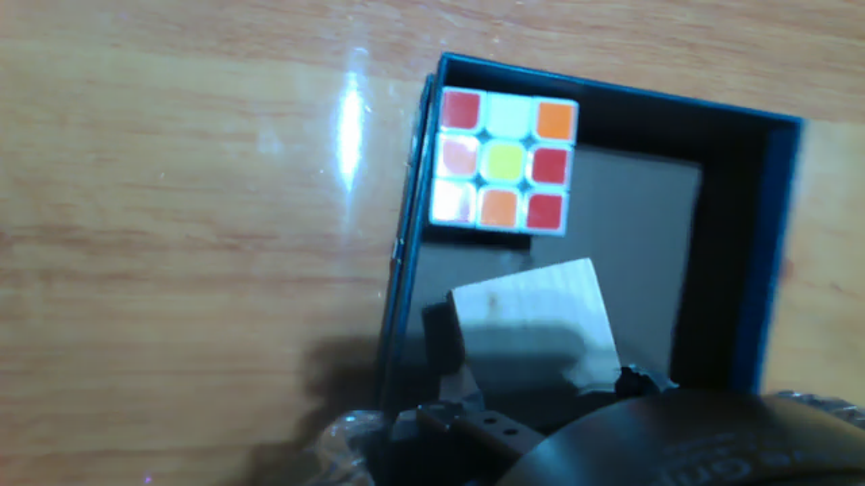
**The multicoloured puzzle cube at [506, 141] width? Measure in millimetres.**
56 mm.

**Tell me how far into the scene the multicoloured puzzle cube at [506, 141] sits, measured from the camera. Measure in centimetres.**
24.5 cm.

